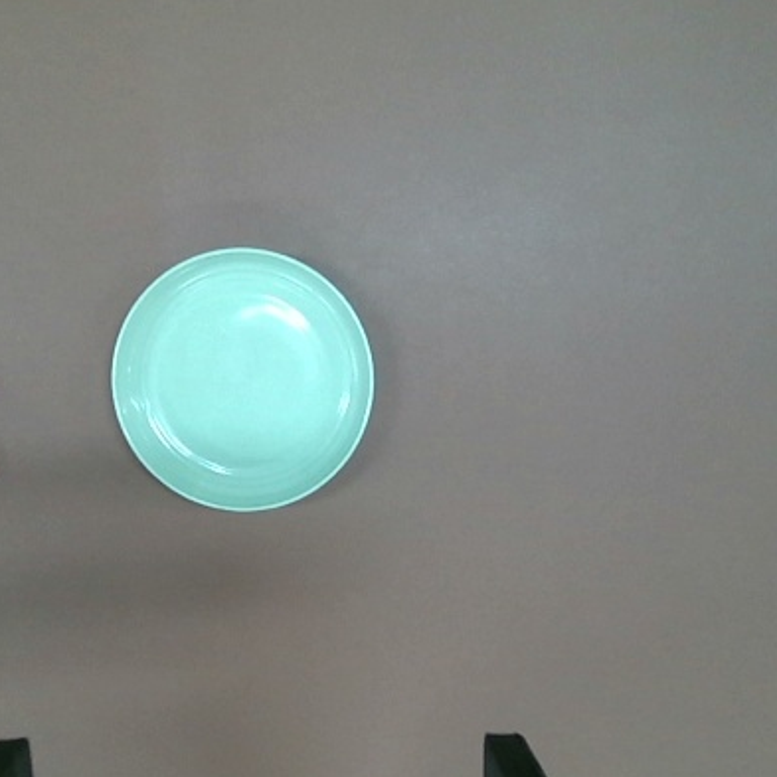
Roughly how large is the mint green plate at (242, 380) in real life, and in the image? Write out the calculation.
Physical span ≈ 19.9 cm
Opposite edges: (243, 248), (243, 511)
Span in pixels = 511 - 248 = 263 px
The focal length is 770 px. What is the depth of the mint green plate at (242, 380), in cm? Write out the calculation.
Distance from the camera = focal length × physical span / span in pixels = 770 × 19.9 / 263 = 58.3 cm
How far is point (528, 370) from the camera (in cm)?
59.7
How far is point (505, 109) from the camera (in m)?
0.563
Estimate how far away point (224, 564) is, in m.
0.630
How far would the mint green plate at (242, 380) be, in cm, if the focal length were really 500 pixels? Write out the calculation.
Distance from the camera = focal length × physical span / span in pixels = 500 × 19.9 / 263 = 37.8 cm
